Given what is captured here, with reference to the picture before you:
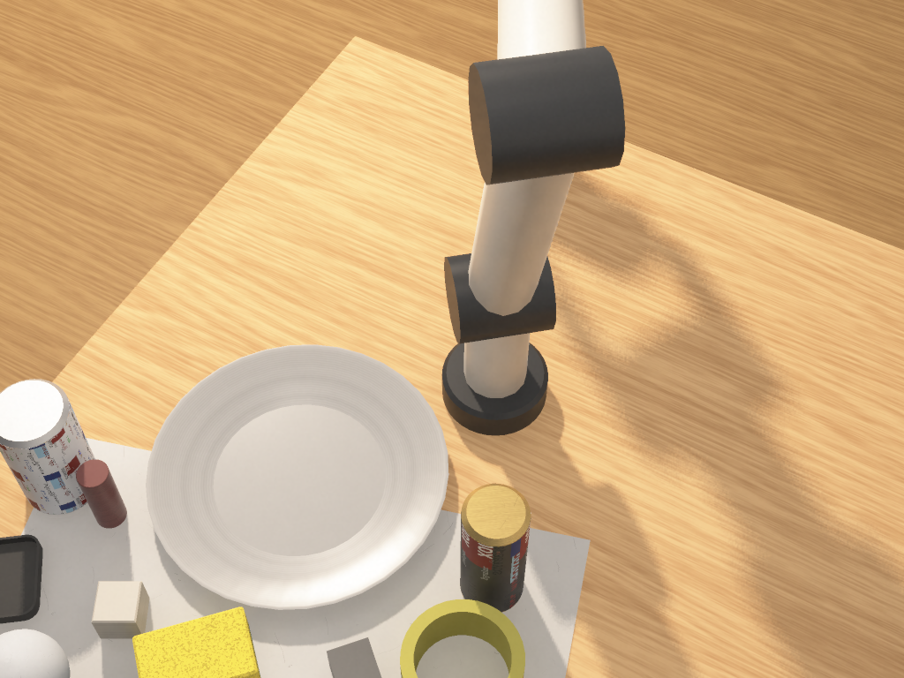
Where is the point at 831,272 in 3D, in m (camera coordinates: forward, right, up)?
(1.281, 0.375, 0.066)

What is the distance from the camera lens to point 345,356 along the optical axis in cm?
119.9

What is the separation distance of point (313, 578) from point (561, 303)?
369 mm

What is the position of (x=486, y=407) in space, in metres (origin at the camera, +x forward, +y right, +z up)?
(1.150, 0.031, -0.061)

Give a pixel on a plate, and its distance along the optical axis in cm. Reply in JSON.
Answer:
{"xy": [297, 477], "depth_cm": 114.3}

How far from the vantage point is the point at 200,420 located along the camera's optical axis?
3.825 ft

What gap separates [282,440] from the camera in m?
1.17

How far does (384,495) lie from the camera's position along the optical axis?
1.13m

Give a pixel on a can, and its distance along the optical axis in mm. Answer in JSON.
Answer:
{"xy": [43, 445], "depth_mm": 1034}

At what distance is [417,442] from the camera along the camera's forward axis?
1.15 metres

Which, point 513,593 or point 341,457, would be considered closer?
point 513,593

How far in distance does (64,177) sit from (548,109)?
5.439 ft

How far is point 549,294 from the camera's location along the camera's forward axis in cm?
104.3

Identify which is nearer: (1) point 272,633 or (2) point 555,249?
(1) point 272,633

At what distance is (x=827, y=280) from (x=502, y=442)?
373 millimetres

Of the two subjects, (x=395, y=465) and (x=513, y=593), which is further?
(x=395, y=465)

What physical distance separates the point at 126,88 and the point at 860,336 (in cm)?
155.4

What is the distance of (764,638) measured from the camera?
106.3 centimetres

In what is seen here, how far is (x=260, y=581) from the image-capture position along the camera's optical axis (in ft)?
3.53
